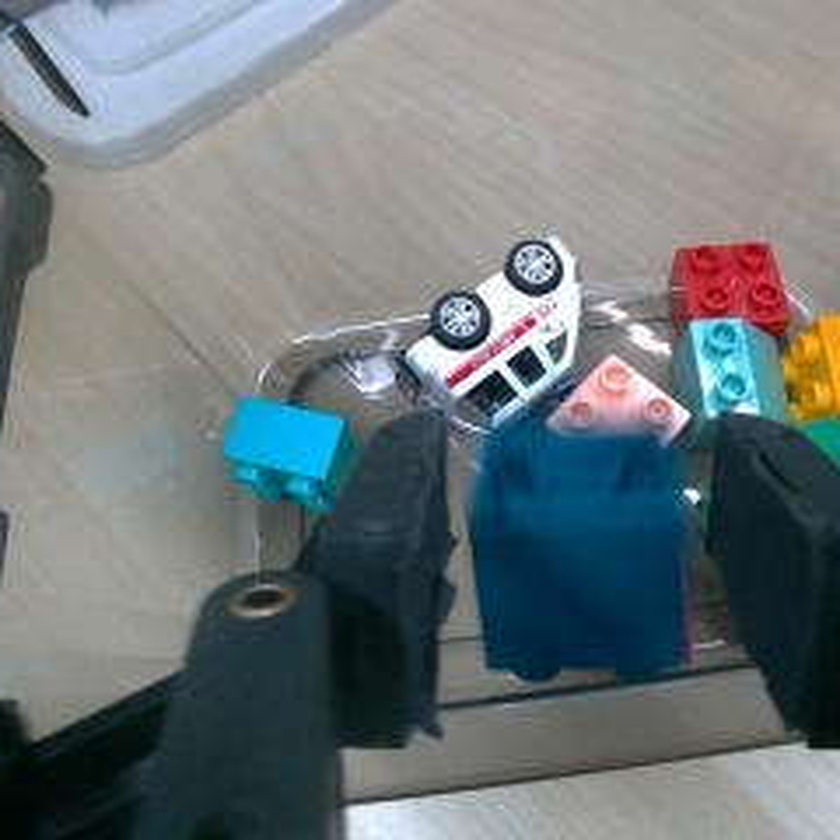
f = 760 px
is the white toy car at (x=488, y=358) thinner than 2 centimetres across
no
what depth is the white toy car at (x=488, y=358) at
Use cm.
That's 22 centimetres.
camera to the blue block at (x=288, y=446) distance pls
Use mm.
The blue block at (x=288, y=446) sits about 215 millimetres away.
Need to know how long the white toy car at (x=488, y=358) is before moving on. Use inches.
I'd guess 2 inches.
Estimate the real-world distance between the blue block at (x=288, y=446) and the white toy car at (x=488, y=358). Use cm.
roughly 6 centimetres
